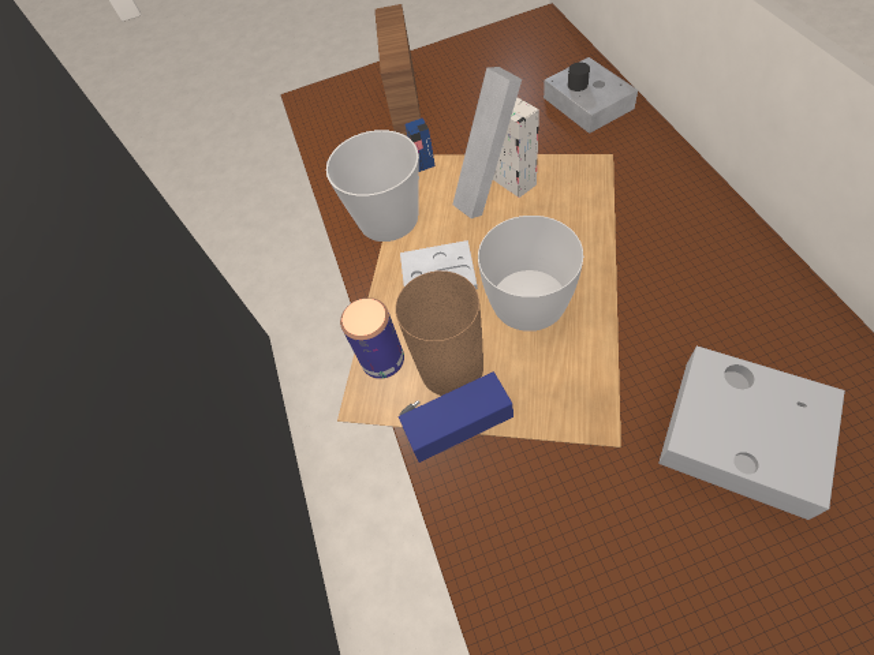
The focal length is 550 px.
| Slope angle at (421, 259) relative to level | 0 degrees |
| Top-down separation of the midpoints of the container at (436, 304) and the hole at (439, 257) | 19.9 cm |
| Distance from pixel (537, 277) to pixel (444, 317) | 18.5 cm |
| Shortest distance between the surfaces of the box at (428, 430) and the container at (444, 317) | 0.7 cm |
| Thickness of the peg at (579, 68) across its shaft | 3.8 cm |
